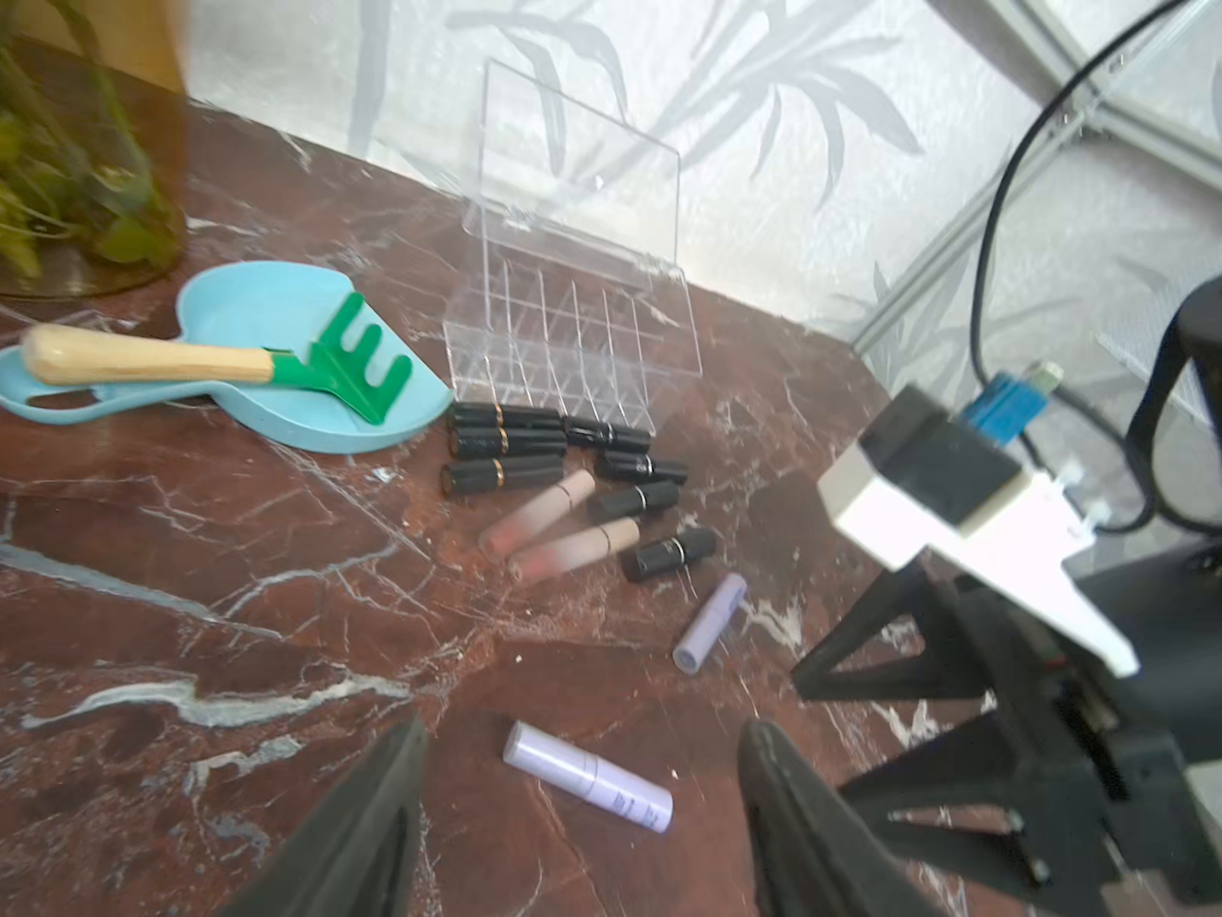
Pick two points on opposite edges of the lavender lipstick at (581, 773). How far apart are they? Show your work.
Actual size ≈ 8.5 cm
Opposite edges: (508, 738), (671, 817)
Apparent size = √((671 - 508)² + (817 - 738)²) = 181 px
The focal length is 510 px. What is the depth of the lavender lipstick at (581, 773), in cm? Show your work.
Depth = focal length × actual size / apparent size = 510 × 8.5 / 181 = 24.0 cm
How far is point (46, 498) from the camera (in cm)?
21.5
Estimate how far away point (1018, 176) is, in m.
0.711
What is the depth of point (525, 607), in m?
0.286
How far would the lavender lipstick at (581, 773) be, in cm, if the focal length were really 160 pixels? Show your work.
Depth = focal length × actual size / apparent size = 160 × 8.5 / 181 = 7.5 cm
